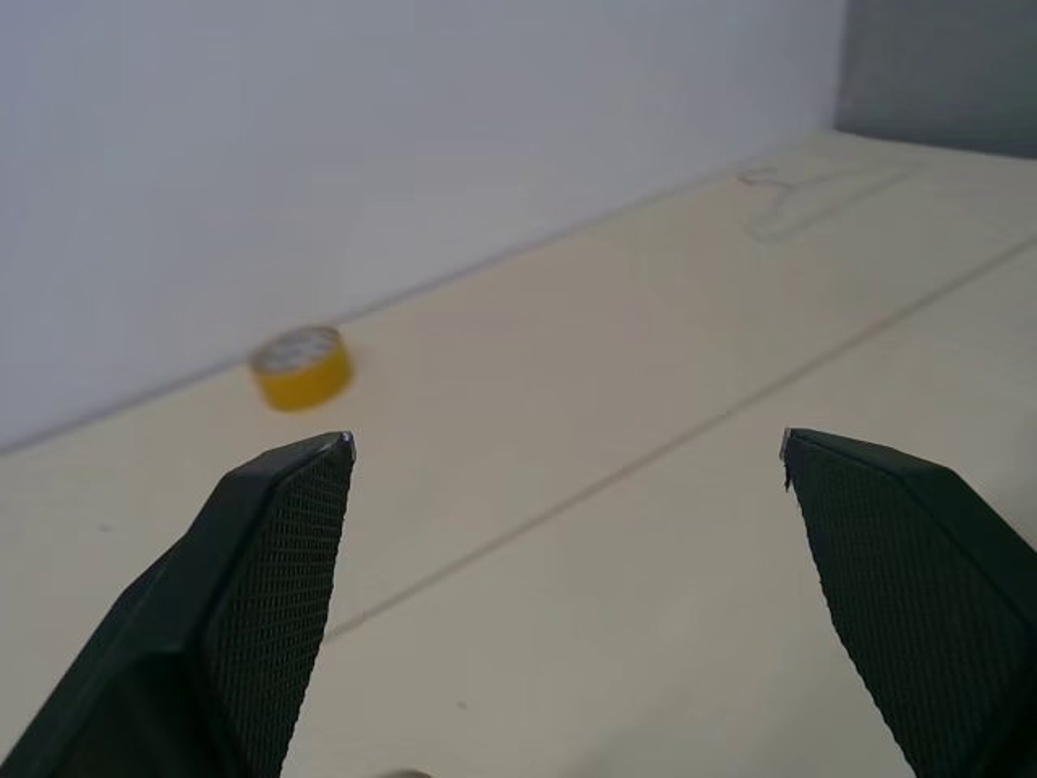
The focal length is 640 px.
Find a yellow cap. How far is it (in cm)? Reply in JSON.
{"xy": [300, 368], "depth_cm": 53.3}
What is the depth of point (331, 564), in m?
0.09
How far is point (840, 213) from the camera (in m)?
0.67
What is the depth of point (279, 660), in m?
0.07
